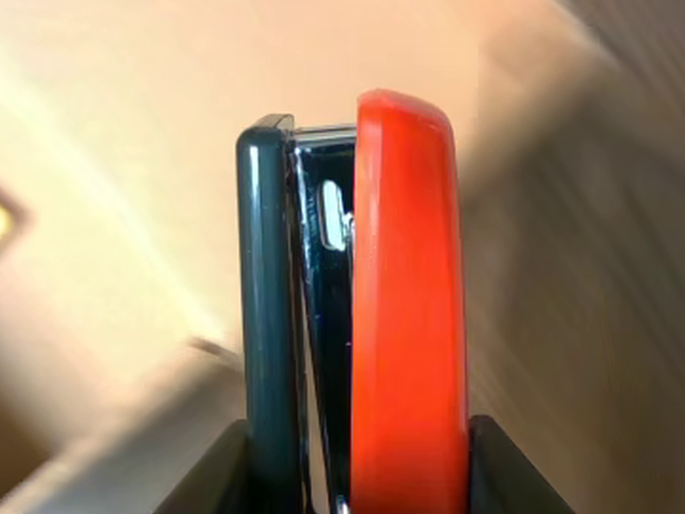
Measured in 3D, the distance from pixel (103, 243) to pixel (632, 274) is 268 mm.
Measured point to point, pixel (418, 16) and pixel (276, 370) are 285 mm apart.
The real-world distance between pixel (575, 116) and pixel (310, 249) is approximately 298 mm.
